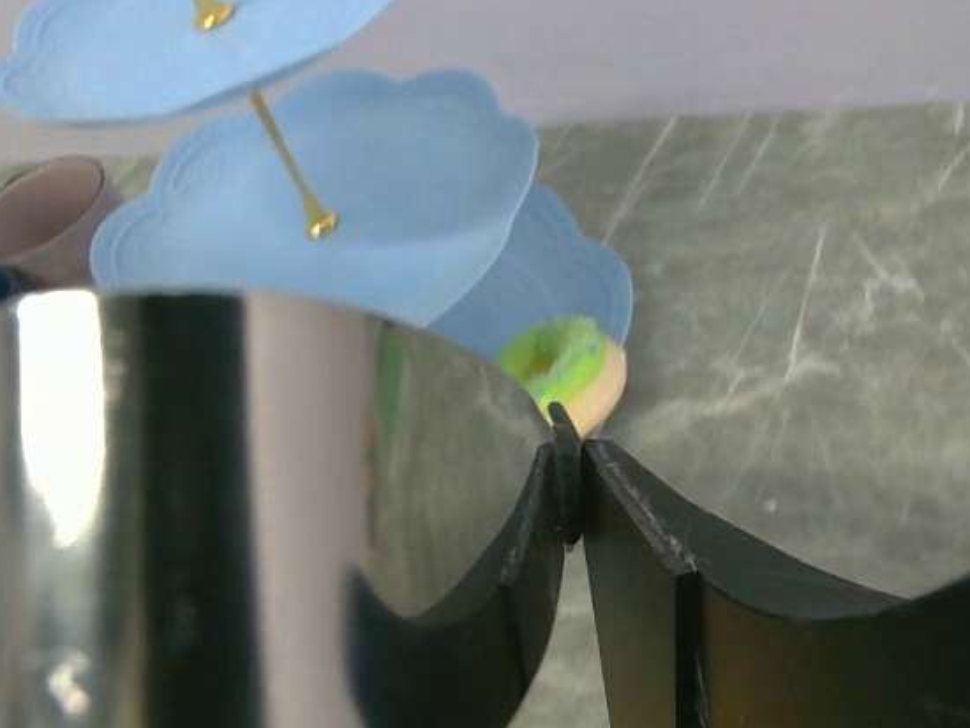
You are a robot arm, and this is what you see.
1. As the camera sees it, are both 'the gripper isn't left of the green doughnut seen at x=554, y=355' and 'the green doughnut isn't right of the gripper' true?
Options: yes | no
no
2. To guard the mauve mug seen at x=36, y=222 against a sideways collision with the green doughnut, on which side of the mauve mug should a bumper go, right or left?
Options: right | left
right
